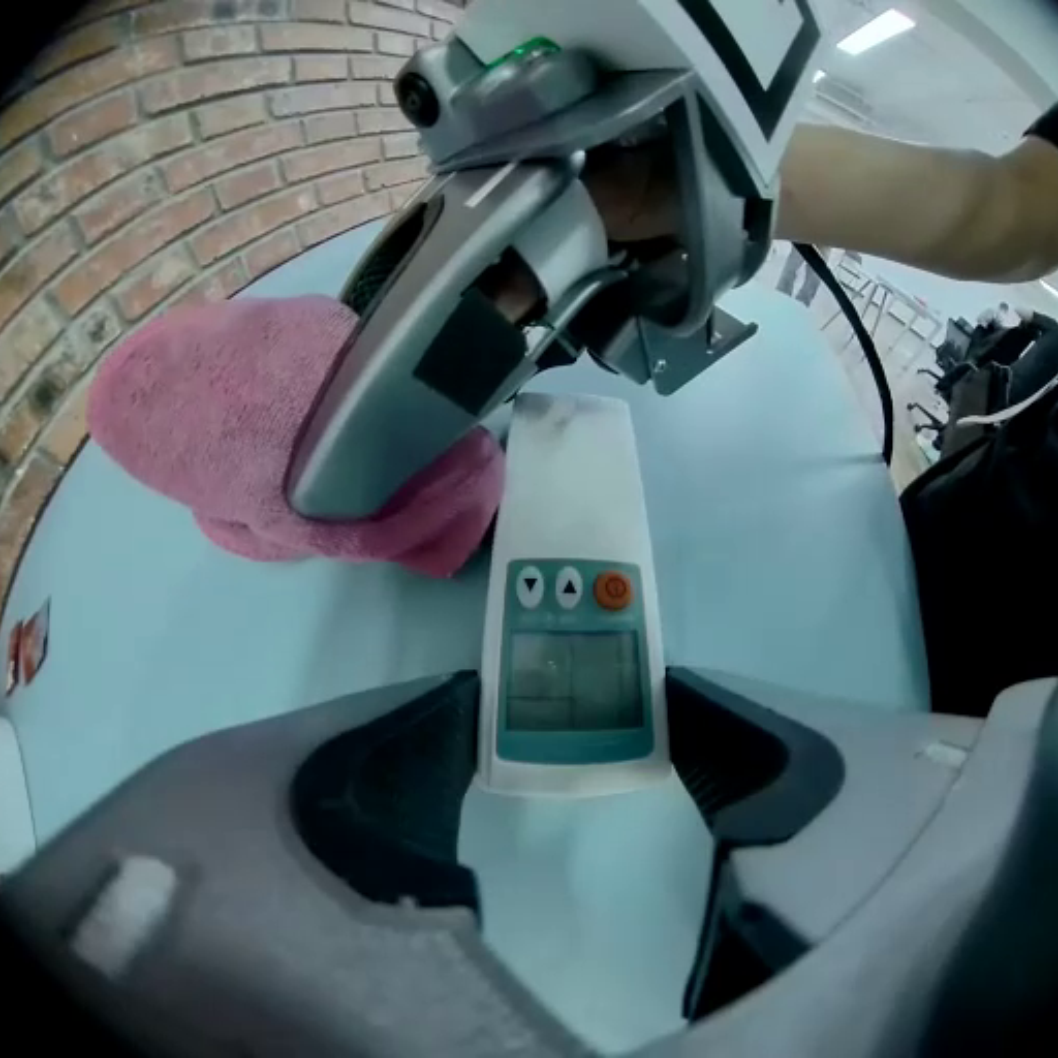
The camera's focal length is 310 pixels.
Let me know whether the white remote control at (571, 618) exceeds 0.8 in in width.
Yep
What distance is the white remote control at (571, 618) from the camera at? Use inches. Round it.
It's about 4 in away.
